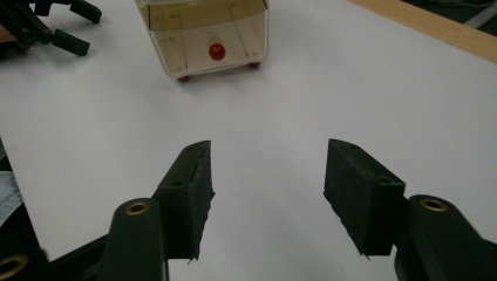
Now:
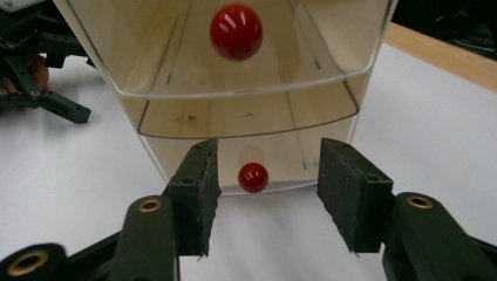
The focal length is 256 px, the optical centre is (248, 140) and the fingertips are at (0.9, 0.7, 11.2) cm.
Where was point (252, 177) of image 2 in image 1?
[217, 51]
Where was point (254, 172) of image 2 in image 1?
[217, 48]
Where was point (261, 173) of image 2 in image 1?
[221, 48]
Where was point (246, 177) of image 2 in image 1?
[213, 51]
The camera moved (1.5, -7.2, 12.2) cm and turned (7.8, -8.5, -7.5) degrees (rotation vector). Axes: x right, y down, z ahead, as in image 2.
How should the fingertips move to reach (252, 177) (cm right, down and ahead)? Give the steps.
Match in image 1: (217, 51)
Lens distortion: small
With the camera's turn undone = (217, 51) rotated by (-7.8, 8.5, 7.5) degrees = (265, 88)
Shift in y = 88 - 177 = -89 px
Pixels from centre = 88 - 140 = -52 px
Depth = (focal length × move down - pixels from centre × move ahead) / shift = (256 × (-7.2) - (-52) × 12.2) / (-89) = (-1843.2 - (-634.4)) / (-89) = -1208.8 / (-89) = 13.6 cm
Right of the camera = (x - centre x) × depth / focal length = (252 - 248) × 13.6 / 256 = 0.2 cm
Down from the camera = (y - centre y) × depth / focal length = (177 - 140) × 13.6 / 256 = 2.0 cm
From the fingertips = (right, down, depth) - fingertips = (0.2, 2.0, 13.6) - (0.9, 0.7, 11.2) = (-0.7, 1.3, 2.4) cm
If I closed now, would that point be between the fingertips? no
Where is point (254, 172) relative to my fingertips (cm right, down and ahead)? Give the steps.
Match in image 1: (217, 48)
Lens distortion: small
With the camera's turn undone = (217, 48) rotated by (-7.8, 8.5, 7.5) degrees = (265, 85)
Shift in y = 85 - 172 = -87 px
Pixels from centre = 85 - 140 = -55 px
Depth = (focal length × move down - pixels from centre × move ahead) / shift = (256 × (-7.2) - (-55) × 12.2) / (-87) = (-1843.2 - (-671)) / (-87) = -1172.2 / (-87) = 13.5 cm
Right of the camera = (x - centre x) × depth / focal length = (254 - 248) × 13.5 / 256 = 0.3 cm
Down from the camera = (y - centre y) × depth / focal length = (172 - 140) × 13.5 / 256 = 1.7 cm
From the fingertips = (right, down, depth) - fingertips = (0.3, 1.7, 13.5) - (0.9, 0.7, 11.2) = (-0.6, 1.0, 2.3) cm
If I closed now, would that point be between the fingertips? no
